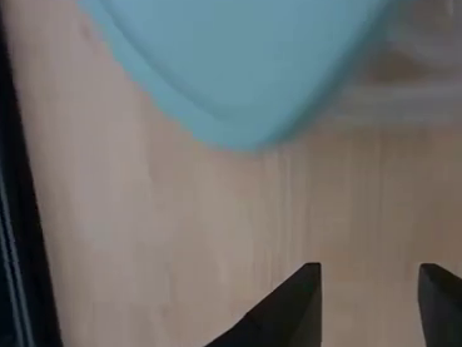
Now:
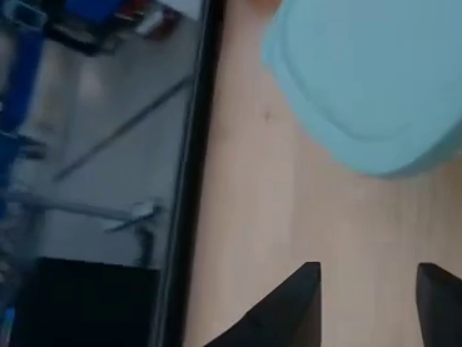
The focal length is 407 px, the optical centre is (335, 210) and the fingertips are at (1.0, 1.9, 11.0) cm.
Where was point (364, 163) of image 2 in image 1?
[222, 139]
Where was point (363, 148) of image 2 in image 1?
[217, 125]
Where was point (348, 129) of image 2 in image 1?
[197, 99]
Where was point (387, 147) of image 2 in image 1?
[242, 124]
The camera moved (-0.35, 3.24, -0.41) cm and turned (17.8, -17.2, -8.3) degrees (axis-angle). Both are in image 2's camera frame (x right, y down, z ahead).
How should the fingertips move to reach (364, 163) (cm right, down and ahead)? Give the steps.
Match in image 1: (222, 139)
Lens distortion: small
Without the rotation = (222, 139) rotated by (-17.8, 17.2, 8.3) degrees = (350, 261)
Parallax in y = 261 − 163 = 98 px
Pixels from centre = 261 − 210 = 51 px
Depth = (focal length × move down − pixels from centre × move ahead) ÷ parallax = (407 × 3.24 − 51 × (-0.41)) ÷ 98 = (1318.68 − (-20.91)) ÷ 98 = 1339.59 ÷ 98 = 13.7 cm
Right of the camera = (x − centre x) × depth ÷ focal length = (364 − 335) × 13.7 ÷ 407 = 1.0 cm
Down from the camera = (y − centre y) × depth ÷ focal length = (163 − 210) × 13.7 ÷ 407 = -1.6 cm
From the fingertips = (right, down, depth) − fingertips = (1.0, -1.6, 13.7) − (1.0, 1.9, 11.0) = (0.0, -3.5, 2.7) cm
Would the fingertips close on that exact spot? no
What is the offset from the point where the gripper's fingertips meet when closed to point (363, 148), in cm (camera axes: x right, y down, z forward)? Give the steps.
Match in image 1: (217, 125)
Lens distortion: small
Without the rotation = (217, 125) rotated by (-17.8, 17.2, 8.3) degrees = (348, 247)
Parallax in y = 247 − 148 = 99 px
Pixels from centre = 247 − 210 = 37 px
Depth = (focal length × move down − pixels from centre × move ahead) ÷ parallax = (407 × 3.24 − 37 × (-0.41)) ÷ 99 = (1318.68 − (-15.17)) ÷ 99 = 1333.85 ÷ 99 = 13.5 cm
Right of the camera = (x − centre x) × depth ÷ focal length = (363 − 335) × 13.5 ÷ 407 = 0.9 cm
Down from the camera = (y − centre y) × depth ÷ focal length = (148 − 210) × 13.5 ÷ 407 = -2.1 cm
From the fingertips = (right, down, depth) − fingertips = (0.9, -2.1, 13.5) − (1.0, 1.9, 11.0) = (-0.1, -4.0, 2.5) cm
Would the fingertips close on that exact spot? no
